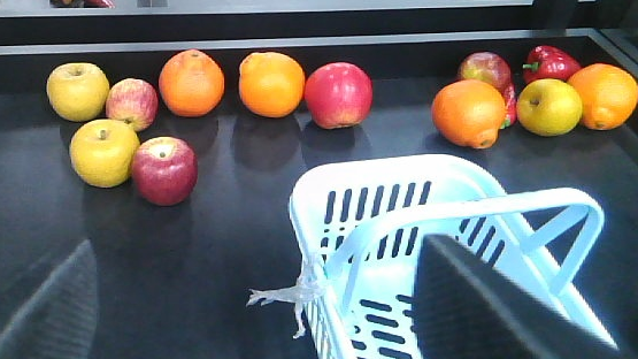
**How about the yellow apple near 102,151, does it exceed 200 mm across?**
nope

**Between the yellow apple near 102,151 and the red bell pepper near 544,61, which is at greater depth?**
the red bell pepper

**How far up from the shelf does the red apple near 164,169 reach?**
66 mm

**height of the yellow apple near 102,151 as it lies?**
66 mm

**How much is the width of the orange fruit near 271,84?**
90 mm

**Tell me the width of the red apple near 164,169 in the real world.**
74 mm

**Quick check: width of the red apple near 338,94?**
92 mm

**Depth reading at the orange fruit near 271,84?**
770 mm

